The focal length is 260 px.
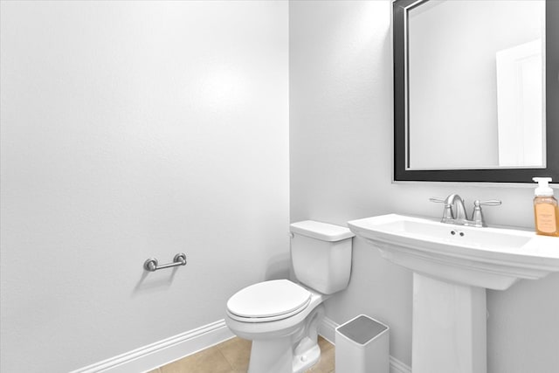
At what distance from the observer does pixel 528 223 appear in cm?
87

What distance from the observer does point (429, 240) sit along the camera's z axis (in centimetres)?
74

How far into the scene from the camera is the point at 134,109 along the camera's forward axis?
4.42ft

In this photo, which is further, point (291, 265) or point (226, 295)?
point (291, 265)

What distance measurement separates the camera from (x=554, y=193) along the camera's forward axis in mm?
830

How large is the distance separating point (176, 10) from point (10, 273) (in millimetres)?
1513

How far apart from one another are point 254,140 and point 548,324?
5.17ft

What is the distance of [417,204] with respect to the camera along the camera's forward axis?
1163 millimetres

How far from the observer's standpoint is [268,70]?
182 centimetres

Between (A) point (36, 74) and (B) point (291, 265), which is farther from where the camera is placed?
(B) point (291, 265)

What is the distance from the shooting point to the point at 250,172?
1.74 metres

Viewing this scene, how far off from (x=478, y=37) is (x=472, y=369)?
46.7 inches

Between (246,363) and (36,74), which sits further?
(246,363)

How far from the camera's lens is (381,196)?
1313 mm

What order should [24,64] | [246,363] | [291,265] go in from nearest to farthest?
[24,64] < [246,363] < [291,265]

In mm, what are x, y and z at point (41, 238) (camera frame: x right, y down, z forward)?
(-1055, 232, 1150)

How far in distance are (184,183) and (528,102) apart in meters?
1.55

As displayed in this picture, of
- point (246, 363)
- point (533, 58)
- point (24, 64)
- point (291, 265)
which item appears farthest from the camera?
point (291, 265)

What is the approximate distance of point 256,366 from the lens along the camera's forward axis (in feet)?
4.10

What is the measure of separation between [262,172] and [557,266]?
146 cm

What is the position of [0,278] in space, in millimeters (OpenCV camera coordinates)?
(-1157, 380, 1076)

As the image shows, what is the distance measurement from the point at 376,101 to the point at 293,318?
113 centimetres

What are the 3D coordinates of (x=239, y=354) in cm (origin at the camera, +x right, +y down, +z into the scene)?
(-23, 98, 152)
